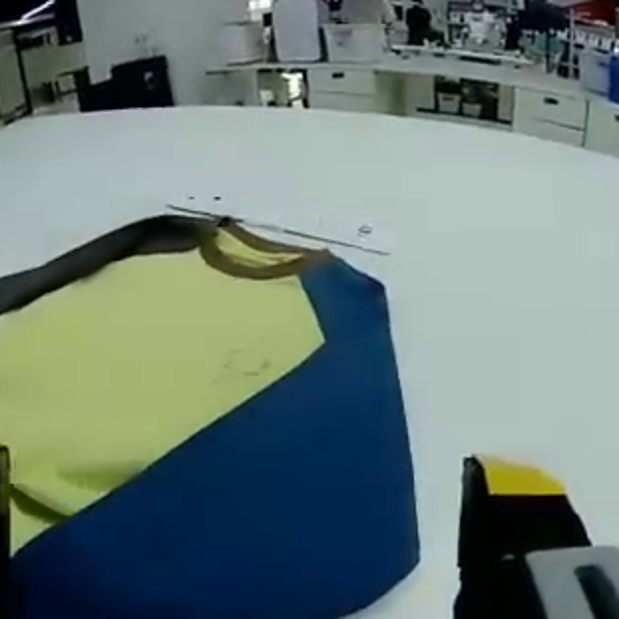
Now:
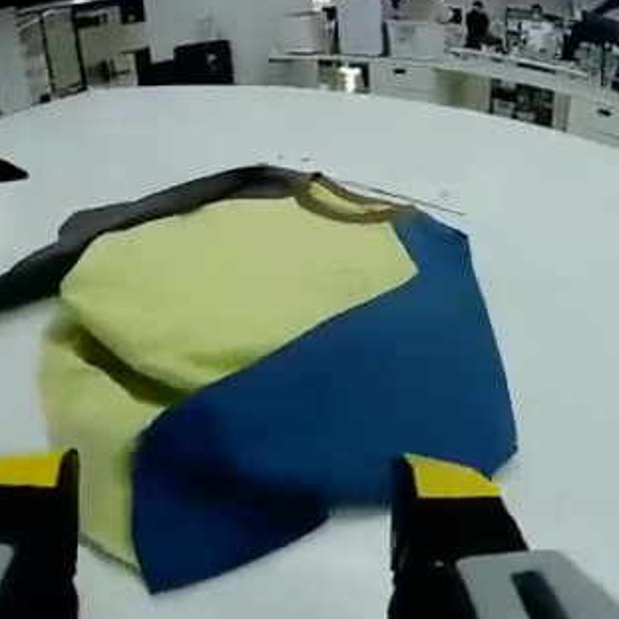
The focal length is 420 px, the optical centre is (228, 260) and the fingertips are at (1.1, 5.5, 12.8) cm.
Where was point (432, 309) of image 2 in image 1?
[339, 387]
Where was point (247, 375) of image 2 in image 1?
[130, 489]
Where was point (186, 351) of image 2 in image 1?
[62, 466]
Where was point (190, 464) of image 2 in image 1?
[66, 595]
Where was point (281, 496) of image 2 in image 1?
out of view
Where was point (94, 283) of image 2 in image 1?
out of view
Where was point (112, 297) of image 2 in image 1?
out of view
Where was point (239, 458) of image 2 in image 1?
[115, 591]
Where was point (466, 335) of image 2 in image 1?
[372, 420]
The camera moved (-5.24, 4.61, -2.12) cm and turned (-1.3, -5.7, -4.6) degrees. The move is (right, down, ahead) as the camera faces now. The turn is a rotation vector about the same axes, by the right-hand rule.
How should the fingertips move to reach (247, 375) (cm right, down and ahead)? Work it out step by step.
Same point in image 1: (130, 489)
Lens distortion: too large to triangulate
Depth by eye ≈ 17.5 cm
Right of the camera = (x − centre x) × depth / focal length = (247 − 228) × 17.5 / 420 = 0.8 cm
Down from the camera = (y − centre y) × depth / focal length = (375 − 260) × 17.5 / 420 = 4.8 cm
From the fingertips = (right, down, depth) − fingertips = (0.8, 4.8, 17.5) − (1.1, 5.5, 12.8) = (-0.3, -0.7, 4.7) cm
Between the fingers? no
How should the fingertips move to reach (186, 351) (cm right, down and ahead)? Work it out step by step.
Same point in image 1: (62, 466)
Lens distortion: too large to triangulate
Depth by eye ≈ 21.0 cm
Right of the camera = (x − centre x) × depth / focal length = (186 − 228) × 21.0 / 420 = -2.1 cm
Down from the camera = (y − centre y) × depth / focal length = (351 − 260) × 21.0 / 420 = 4.5 cm
From the fingertips = (right, down, depth) − fingertips = (-2.1, 4.5, 21.0) − (1.1, 5.5, 12.8) = (-3.2, -1.0, 8.2) cm
Between the fingers? no
